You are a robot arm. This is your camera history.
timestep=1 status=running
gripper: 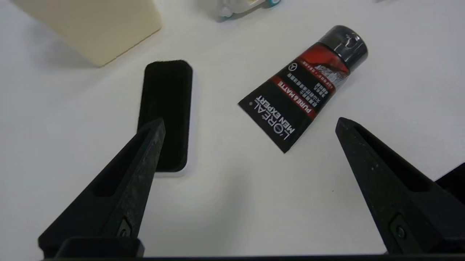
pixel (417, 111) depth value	0.241 m.
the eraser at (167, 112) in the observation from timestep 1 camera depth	0.246 m.
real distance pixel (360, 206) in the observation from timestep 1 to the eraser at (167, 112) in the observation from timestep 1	0.214 m.
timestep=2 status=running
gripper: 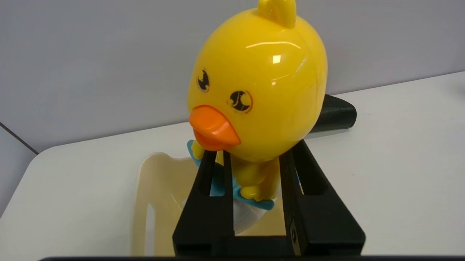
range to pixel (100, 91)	0.315 m.
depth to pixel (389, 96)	0.367 m.
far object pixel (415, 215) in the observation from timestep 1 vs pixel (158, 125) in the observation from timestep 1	Pixel (158, 125) in the observation from timestep 1.
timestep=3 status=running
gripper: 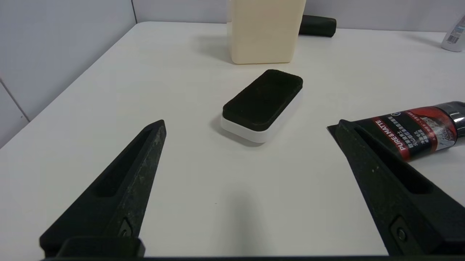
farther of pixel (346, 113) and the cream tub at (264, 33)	The cream tub at (264, 33).
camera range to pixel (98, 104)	0.310 m.
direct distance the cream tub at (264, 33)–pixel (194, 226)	0.302 m.
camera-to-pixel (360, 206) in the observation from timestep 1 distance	0.223 m.
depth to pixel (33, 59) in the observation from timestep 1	0.340 m.
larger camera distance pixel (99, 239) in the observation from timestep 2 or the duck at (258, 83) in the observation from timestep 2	Pixel (99, 239) in the observation from timestep 2.
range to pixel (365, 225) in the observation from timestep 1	0.218 m.
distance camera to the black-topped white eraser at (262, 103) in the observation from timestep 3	0.265 m.
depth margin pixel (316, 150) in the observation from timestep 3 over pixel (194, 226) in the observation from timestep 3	0.067 m.
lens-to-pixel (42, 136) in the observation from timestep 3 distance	0.260 m.
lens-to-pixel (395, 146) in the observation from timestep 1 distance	0.234 m.
